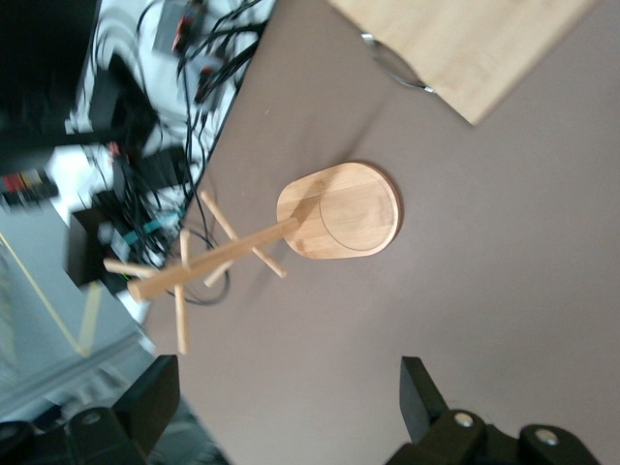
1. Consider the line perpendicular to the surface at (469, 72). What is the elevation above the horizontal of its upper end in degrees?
89
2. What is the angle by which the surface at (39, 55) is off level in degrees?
81
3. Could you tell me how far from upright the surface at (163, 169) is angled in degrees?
83
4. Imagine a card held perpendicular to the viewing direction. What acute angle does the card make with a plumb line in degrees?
50
